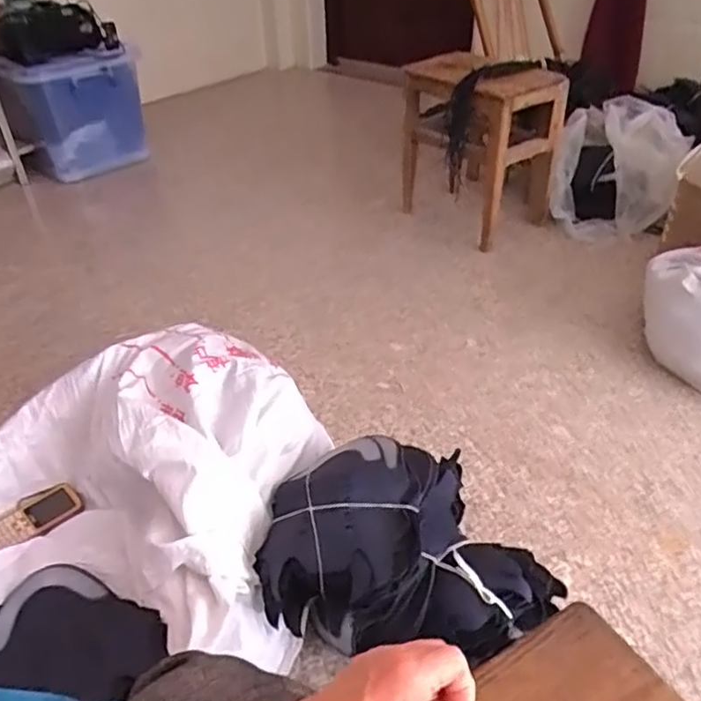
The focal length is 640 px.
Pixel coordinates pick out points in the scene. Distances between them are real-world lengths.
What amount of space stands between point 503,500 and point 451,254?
798 millimetres

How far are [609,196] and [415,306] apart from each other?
0.660m

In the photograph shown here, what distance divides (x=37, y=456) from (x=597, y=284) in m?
1.271

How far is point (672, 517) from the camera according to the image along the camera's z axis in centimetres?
104.6

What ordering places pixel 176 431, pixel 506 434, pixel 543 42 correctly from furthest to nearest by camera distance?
pixel 543 42, pixel 506 434, pixel 176 431

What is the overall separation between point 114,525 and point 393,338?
731mm

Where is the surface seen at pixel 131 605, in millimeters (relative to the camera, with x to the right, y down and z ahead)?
(-281, 327, 810)

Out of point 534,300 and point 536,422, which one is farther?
point 534,300

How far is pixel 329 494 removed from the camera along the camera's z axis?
0.820m

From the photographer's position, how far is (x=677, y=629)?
900mm

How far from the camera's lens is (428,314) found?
1.470 meters

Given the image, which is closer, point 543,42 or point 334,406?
point 334,406

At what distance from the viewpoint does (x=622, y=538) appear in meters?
1.020

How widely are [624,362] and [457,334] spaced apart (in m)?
0.356

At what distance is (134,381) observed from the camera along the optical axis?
0.935 metres

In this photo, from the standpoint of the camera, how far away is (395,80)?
222.5 centimetres

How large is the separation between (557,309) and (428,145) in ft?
1.919

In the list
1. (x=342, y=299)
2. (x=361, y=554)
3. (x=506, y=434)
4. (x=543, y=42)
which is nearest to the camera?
(x=361, y=554)

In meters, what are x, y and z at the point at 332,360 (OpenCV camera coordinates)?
(-0.038, 0.021, 1.355)

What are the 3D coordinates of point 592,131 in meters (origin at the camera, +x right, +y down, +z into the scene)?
(0.655, -0.593, 1.734)

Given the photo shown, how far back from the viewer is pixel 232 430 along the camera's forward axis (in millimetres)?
877

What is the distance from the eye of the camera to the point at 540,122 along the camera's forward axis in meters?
1.593

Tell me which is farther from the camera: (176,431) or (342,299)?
(342,299)
